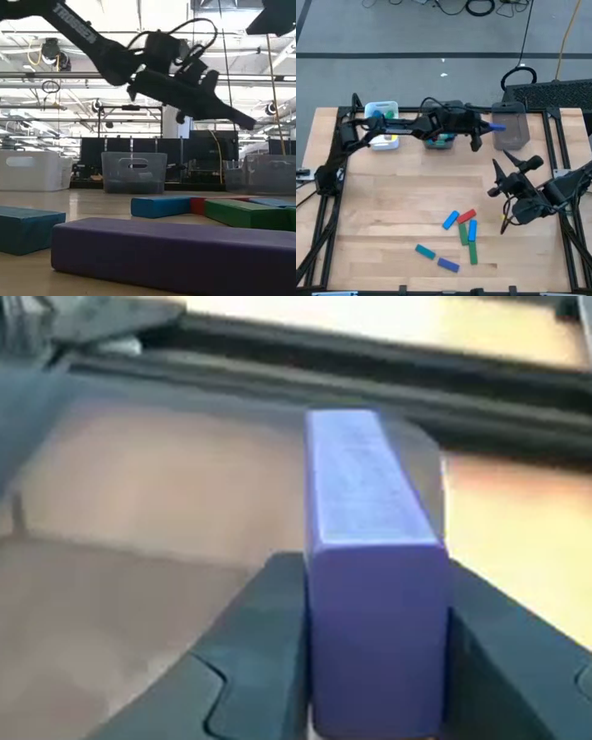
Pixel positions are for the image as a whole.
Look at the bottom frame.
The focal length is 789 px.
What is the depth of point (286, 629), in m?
0.081
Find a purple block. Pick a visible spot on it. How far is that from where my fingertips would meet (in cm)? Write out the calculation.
Where the fingertips would meet: pixel (363, 607), depth ≈ 11.0 cm
Purple block: pixel (372, 571), depth ≈ 8.3 cm
Ahead = object depth − fingertip depth = 8.3 − 11.0 = -2.7 cm
Right of the fingertips ≈ -0.1 cm
Down from the fingertips ≈ -0.8 cm
Distance = √(ahead² + right² + down²) = √((-2.7)² + (-0.1)² + (-0.8)²) = 2.8 cm
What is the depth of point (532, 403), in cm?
42.3
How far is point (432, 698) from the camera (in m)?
0.086
